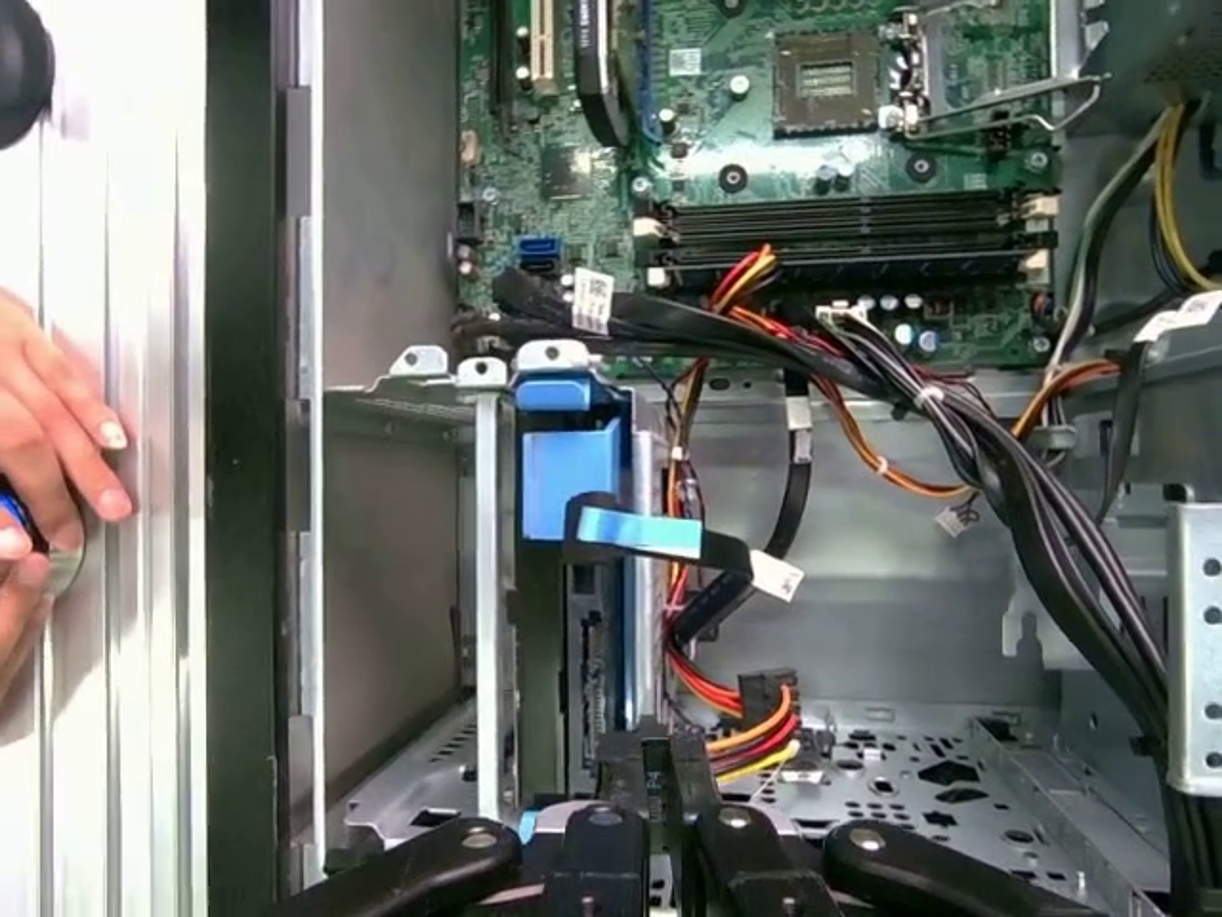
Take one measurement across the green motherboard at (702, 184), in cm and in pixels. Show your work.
Real span ≈ 24.2 cm
Edges: (461, 184), (1056, 184)
Span in the image = 1056 - 461 = 595 px
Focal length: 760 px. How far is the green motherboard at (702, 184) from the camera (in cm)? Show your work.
Depth = focal length * real span / span in the image = 760 * 24.2 / 595 = 30.9 cm
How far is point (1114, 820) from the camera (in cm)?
22.9
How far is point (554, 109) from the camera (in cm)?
32.5
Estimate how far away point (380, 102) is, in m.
0.26
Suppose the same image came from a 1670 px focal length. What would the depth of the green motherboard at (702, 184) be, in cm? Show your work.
Depth = focal length * real span / span in the image = 1670 * 24.2 / 595 = 67.9 cm
